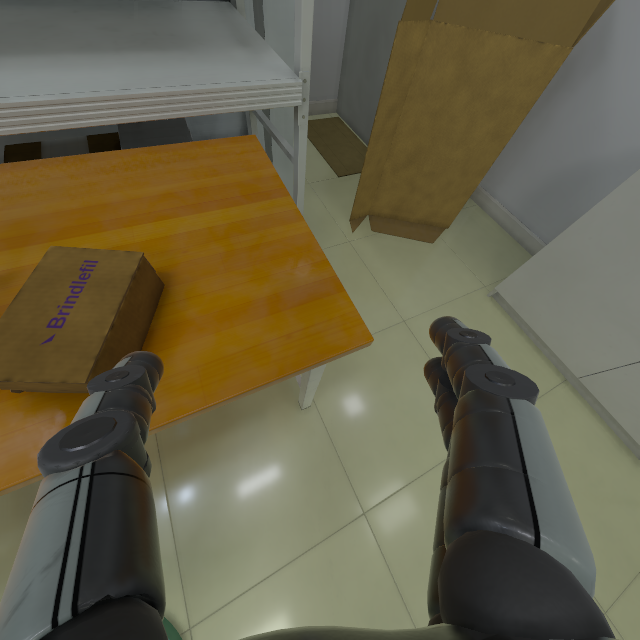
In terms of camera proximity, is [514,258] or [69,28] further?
[514,258]

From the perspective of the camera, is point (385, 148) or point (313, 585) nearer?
point (313, 585)

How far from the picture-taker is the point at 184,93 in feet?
1.68

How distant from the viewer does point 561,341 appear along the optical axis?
1163mm

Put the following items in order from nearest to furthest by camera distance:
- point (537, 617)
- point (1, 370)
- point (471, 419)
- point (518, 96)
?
1. point (537, 617)
2. point (471, 419)
3. point (1, 370)
4. point (518, 96)

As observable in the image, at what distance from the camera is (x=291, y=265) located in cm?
44.9

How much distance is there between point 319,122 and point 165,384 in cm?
259.9

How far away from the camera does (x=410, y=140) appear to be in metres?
1.27

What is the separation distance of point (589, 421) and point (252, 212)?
1669mm

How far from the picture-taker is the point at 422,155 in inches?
51.95

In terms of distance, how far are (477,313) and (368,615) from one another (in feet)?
4.40

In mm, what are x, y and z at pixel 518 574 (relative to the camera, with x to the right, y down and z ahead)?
(25, 32, 31)

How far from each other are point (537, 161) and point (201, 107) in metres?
1.86

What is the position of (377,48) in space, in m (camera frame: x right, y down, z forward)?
(0.387, -1.827, 1.678)

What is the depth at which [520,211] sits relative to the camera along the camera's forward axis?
1.63 m

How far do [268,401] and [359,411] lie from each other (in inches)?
15.32

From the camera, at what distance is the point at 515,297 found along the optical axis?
1.28 meters

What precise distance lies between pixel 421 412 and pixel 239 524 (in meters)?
0.81

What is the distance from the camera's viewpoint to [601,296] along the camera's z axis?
98.4cm

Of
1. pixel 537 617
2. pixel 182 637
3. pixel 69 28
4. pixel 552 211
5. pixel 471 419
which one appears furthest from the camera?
pixel 552 211

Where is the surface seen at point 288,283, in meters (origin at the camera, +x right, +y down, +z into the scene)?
(-0.054, -0.063, 0.429)

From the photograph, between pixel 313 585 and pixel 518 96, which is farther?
pixel 518 96

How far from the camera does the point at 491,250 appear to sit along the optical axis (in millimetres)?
1633
